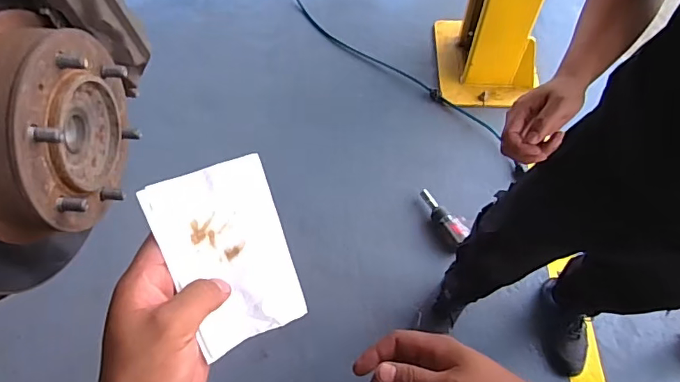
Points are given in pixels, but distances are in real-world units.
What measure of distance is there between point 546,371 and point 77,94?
1422 millimetres

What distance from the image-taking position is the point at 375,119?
1.90m

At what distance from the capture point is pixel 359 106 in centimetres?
192.7

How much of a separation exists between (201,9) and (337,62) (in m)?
0.68

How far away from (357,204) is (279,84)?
0.62m

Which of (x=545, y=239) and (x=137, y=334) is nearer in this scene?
(x=137, y=334)

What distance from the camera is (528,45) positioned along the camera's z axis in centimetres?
177.6

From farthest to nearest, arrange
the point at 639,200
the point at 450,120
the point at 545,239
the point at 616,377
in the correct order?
the point at 450,120 > the point at 616,377 > the point at 545,239 > the point at 639,200

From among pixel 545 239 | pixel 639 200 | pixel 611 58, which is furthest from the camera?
pixel 545 239

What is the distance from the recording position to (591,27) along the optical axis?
632 millimetres

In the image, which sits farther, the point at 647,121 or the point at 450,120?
the point at 450,120

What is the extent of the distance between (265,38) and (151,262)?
1922 millimetres

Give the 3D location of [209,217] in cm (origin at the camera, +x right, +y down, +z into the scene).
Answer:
(-9.2, 1.9, 34.4)

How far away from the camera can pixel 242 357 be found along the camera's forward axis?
144.7 cm

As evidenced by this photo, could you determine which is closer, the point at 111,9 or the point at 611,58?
the point at 111,9

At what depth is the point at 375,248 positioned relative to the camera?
5.338ft

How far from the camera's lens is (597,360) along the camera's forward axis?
1403 millimetres

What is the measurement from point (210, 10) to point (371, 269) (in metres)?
1.38

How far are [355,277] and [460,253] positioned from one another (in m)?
0.42

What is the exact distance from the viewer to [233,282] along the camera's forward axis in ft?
1.16

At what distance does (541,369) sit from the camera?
1.42 metres

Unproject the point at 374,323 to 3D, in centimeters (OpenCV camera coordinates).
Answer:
(10.9, 41.9, 152.7)

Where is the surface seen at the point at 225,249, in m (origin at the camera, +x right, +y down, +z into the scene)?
(-0.082, 0.042, 0.350)
